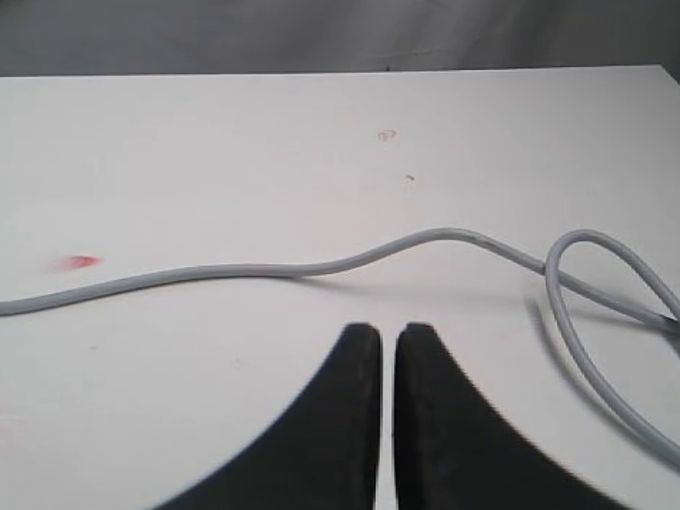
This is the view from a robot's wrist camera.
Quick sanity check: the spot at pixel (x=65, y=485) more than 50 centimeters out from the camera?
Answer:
no
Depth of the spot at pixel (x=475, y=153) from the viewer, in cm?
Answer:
52.8 centimeters
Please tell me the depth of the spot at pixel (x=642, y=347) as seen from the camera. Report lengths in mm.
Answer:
363 millimeters
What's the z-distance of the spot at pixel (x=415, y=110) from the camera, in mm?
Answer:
587 millimeters
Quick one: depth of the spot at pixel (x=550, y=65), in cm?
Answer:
97.2 centimeters
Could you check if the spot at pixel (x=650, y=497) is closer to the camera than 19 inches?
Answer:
yes
